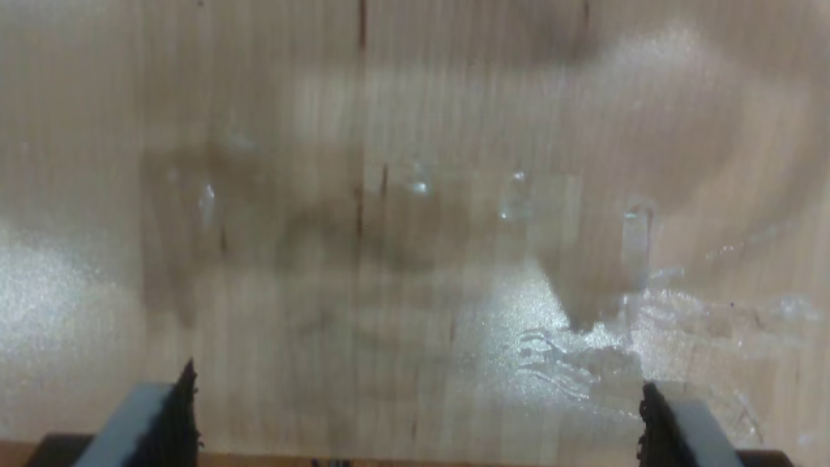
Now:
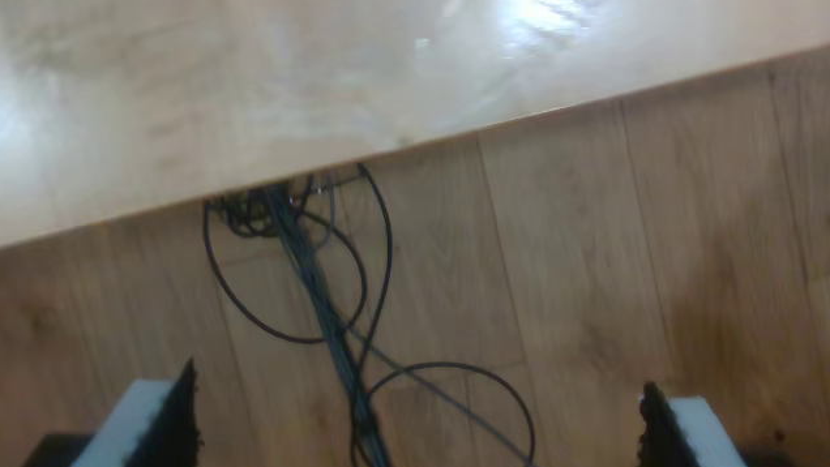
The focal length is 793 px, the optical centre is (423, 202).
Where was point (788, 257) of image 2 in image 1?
out of view
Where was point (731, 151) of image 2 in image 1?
out of view
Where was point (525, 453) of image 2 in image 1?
out of view
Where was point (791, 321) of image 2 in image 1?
out of view
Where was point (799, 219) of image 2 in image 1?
out of view
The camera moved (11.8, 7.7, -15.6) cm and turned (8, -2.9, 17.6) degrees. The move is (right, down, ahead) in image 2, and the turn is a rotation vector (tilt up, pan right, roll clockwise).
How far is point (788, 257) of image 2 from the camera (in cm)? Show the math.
Same point in image 1: out of view, so can't triangulate
Depth by eye: about 81.6 cm
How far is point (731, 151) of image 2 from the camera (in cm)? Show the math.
Same point in image 1: out of view, so can't triangulate
Depth by eye: about 79.9 cm
